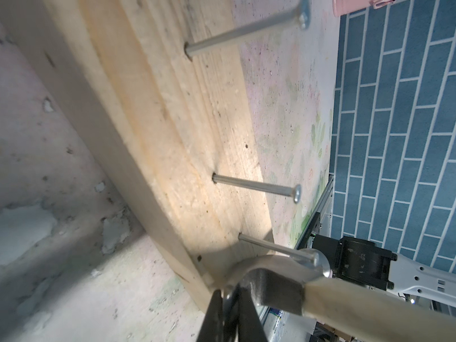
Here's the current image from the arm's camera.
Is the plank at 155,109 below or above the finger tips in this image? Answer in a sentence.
In the image, the plank at 155,109 is above the finger tips.
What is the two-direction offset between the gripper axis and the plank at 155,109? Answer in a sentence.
It's 2.8 centimeters to the left and 7.9 centimeters up.
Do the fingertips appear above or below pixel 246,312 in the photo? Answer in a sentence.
In the photo, the fingertips are above pixel 246,312.
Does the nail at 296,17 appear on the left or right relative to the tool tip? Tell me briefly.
Hmm, right.
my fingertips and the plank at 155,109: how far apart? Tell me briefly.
Around 8.4 centimeters, I'd say.
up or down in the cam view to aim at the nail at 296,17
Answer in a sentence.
Go up.
